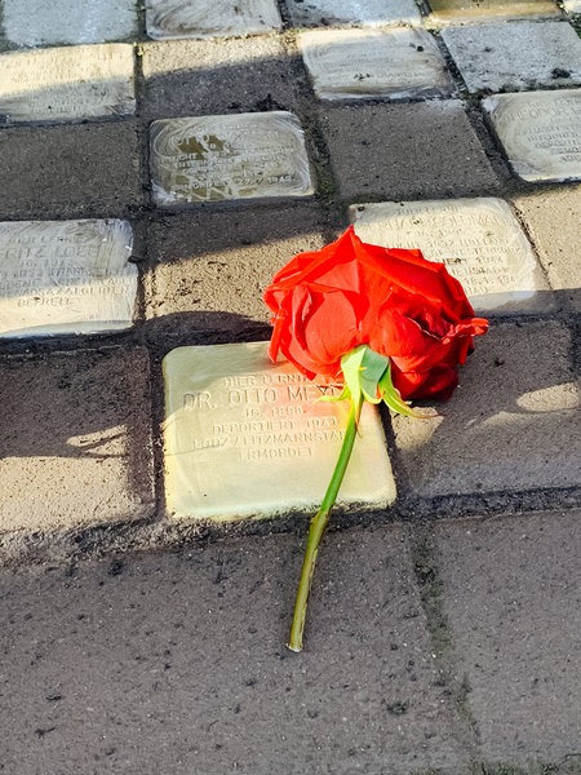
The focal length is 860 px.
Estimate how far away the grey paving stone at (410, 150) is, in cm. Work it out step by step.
Edges: (330, 156), (482, 146)
Physical span: about 9.8 cm
Span in the image = sqrt((482 - 330)^2 + (156 - 146)^2) = 152 px
Distance from the camera = focal length * physical span / span in the image = 860 * 9.8 / 152 = 55.4 cm
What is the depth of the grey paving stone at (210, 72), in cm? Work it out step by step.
Edges: (142, 89), (297, 79)
Physical span: about 11.1 cm
Span in the image = sqrt((297 - 142)^2 + (89 - 79)^2) = 155 px
Distance from the camera = focal length * physical span / span in the image = 860 * 11.1 / 155 = 61.6 cm
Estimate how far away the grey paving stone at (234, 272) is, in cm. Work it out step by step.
Edges: (147, 240), (326, 240)
Physical span: about 9.8 cm
Span in the image = 326 - 147 = 179 px
Distance from the camera = focal length * physical span / span in the image = 860 * 9.8 / 179 = 47.1 cm
